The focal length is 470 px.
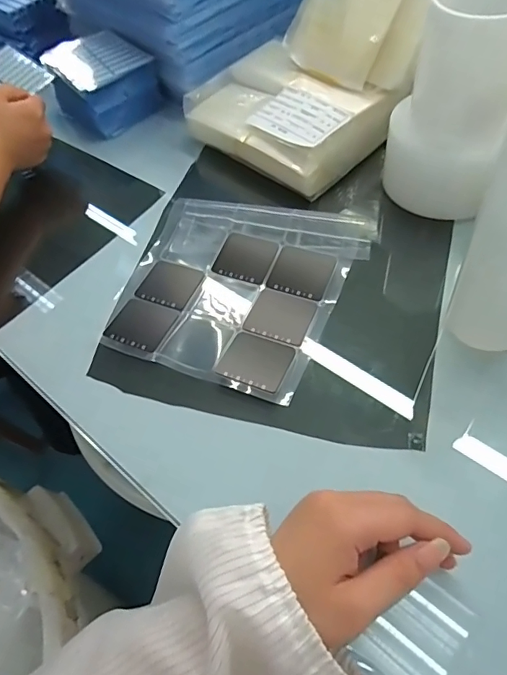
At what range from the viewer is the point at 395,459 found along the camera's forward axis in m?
0.755

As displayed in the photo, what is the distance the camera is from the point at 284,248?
1.529 feet

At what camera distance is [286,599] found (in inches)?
9.80

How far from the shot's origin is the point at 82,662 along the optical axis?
29.7 centimetres

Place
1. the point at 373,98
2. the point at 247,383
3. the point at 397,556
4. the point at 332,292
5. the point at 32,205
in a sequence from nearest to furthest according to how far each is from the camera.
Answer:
1. the point at 397,556
2. the point at 247,383
3. the point at 332,292
4. the point at 373,98
5. the point at 32,205

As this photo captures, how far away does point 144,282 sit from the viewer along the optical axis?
18.60 inches

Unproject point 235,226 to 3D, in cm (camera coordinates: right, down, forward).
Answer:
(-1.9, -11.5, 49.5)

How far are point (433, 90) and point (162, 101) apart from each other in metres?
0.379

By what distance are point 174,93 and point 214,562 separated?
1.932ft

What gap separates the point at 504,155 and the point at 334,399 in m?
0.207

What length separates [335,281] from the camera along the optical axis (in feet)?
1.448

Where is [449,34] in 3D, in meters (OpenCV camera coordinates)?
(0.155, -0.240, 0.376)

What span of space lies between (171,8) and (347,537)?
0.560m

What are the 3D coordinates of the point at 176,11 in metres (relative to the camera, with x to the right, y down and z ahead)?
(-0.085, -0.362, 0.527)

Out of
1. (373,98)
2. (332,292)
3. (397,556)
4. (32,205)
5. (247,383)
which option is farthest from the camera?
(32,205)

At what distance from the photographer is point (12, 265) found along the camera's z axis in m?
0.578

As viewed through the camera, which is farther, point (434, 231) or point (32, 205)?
point (32, 205)

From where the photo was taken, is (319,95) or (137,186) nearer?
(319,95)

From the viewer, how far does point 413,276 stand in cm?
61.3

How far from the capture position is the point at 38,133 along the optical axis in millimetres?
563

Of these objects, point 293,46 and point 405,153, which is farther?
point 293,46

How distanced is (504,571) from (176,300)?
62.9 cm

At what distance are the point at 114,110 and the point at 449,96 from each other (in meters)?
0.412
